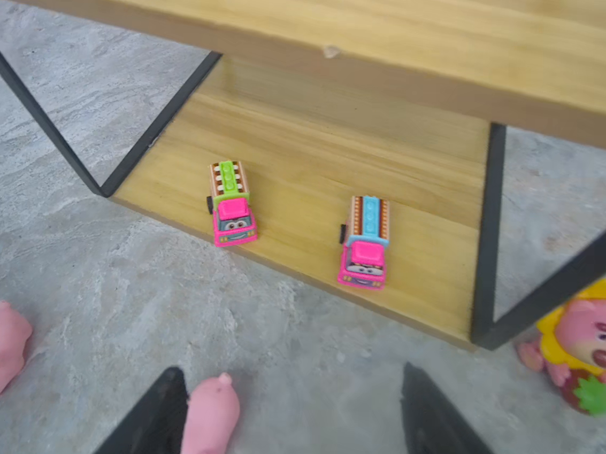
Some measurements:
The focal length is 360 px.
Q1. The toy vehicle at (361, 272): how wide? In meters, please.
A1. roughly 0.03 meters

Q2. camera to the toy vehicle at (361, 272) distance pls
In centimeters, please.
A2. roughly 23 centimeters

